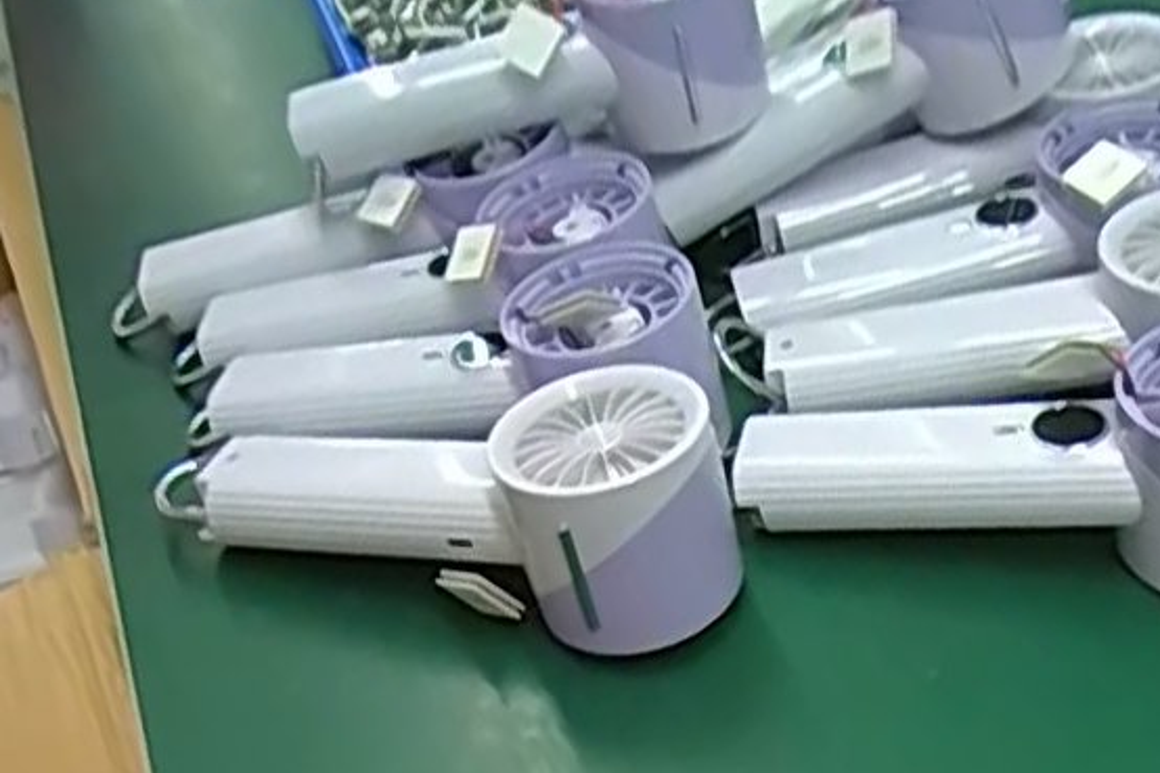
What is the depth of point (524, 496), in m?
0.37
